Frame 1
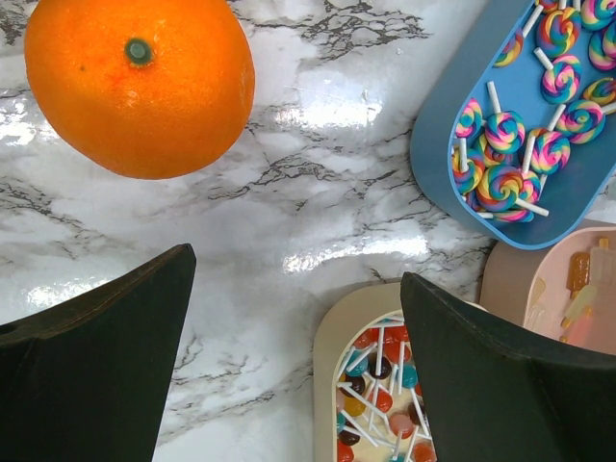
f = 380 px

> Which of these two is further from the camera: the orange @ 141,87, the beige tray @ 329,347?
The farther one is the beige tray.
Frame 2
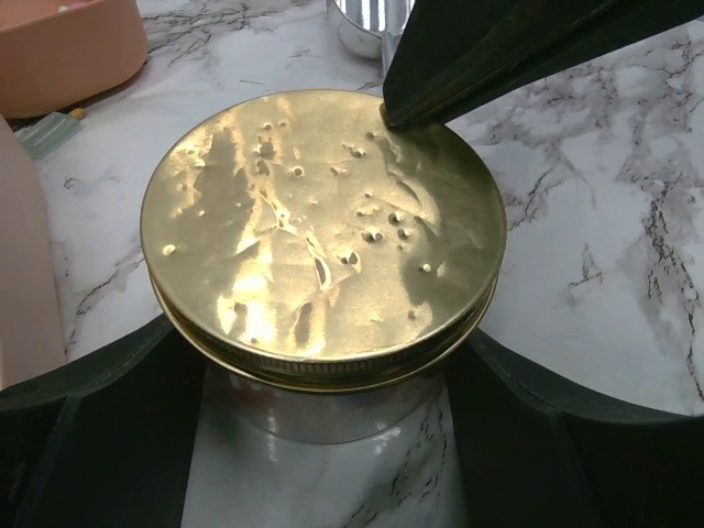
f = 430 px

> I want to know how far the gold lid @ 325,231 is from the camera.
9.1 cm.
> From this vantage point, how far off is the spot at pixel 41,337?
Approximately 13.1 cm.
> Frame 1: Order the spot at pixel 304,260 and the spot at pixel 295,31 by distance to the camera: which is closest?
The spot at pixel 295,31 is in front.
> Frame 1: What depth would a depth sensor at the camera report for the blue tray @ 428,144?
18.7 cm, roughly.
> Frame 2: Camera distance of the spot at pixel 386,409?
Maybe 11.3 cm.
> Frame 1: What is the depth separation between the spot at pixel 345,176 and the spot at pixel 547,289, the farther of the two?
5.4 cm, approximately.
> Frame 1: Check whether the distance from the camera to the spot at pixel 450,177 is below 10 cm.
no
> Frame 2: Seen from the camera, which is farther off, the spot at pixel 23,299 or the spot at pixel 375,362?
The spot at pixel 23,299 lies farther out.
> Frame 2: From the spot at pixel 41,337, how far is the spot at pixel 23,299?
It comes to 1.2 cm.
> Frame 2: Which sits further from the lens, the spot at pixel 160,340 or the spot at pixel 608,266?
The spot at pixel 608,266, by depth.
